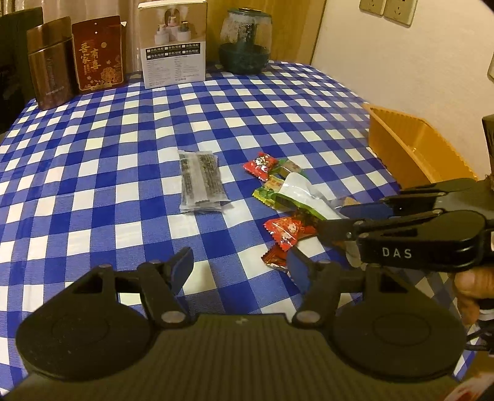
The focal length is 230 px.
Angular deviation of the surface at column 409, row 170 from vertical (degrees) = 23
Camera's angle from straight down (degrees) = 41
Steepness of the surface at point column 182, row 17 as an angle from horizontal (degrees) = 89
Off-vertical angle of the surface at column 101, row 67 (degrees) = 1
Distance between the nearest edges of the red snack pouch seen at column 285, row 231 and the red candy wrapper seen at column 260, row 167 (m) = 0.06
